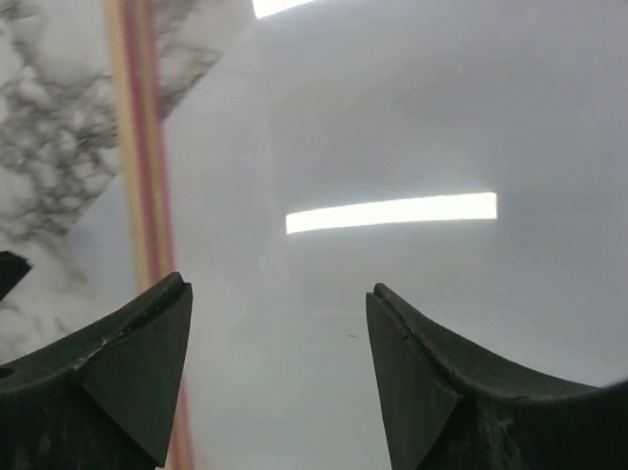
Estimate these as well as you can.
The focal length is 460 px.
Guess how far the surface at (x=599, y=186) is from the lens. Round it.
Maybe 21 centimetres.

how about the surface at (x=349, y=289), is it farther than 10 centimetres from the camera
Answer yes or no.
yes

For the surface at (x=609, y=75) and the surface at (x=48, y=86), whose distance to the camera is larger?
Probably the surface at (x=48, y=86).

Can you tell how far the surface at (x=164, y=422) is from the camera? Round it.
Around 13 centimetres.

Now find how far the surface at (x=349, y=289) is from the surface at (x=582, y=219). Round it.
They're about 13 centimetres apart.

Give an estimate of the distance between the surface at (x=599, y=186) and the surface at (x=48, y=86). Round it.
Close to 37 centimetres.

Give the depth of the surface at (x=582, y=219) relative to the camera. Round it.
It's 21 centimetres away.

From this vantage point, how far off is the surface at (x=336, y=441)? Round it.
Somewhere near 32 centimetres.

